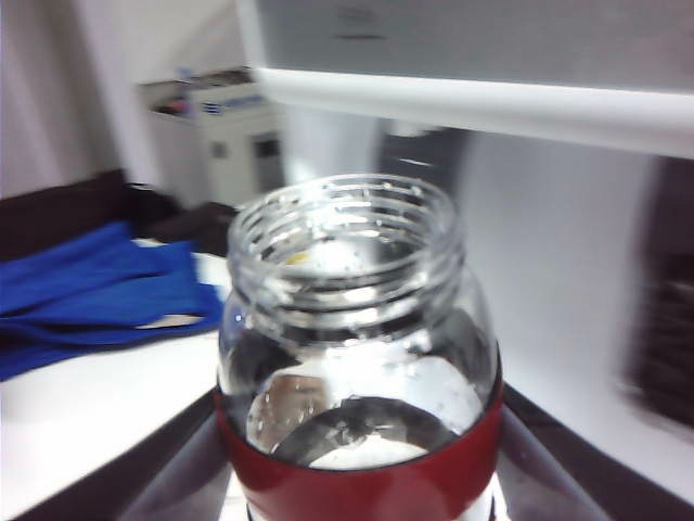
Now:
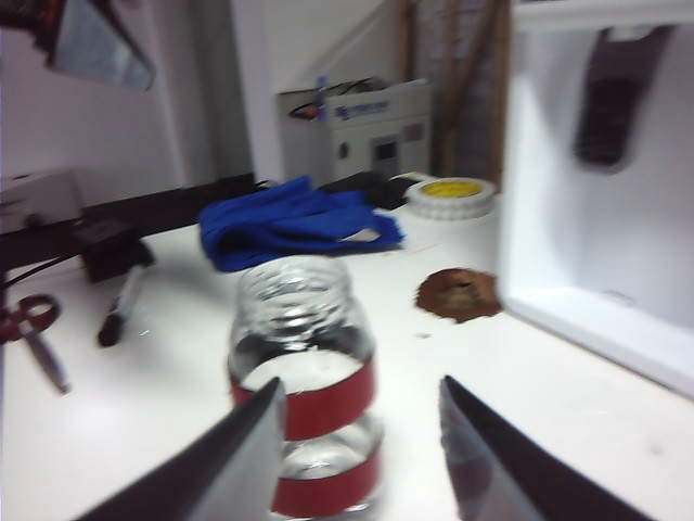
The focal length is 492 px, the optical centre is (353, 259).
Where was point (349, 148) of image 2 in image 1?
[224, 146]
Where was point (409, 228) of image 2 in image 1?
hidden
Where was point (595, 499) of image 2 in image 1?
on the gripper
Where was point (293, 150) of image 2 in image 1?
[164, 148]
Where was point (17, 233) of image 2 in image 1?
out of view
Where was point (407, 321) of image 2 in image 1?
hidden
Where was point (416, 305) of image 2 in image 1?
hidden
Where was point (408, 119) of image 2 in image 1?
hidden
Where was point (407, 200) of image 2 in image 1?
hidden
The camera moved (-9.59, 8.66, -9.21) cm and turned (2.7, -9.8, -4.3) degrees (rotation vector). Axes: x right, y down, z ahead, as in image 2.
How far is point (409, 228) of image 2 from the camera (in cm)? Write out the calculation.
In image 1: hidden, so can't triangulate
Depth ≈ 59.8 cm
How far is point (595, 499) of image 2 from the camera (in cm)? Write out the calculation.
In image 1: it moves with the camera, so can't triangulate
Depth ≈ 5.9 cm
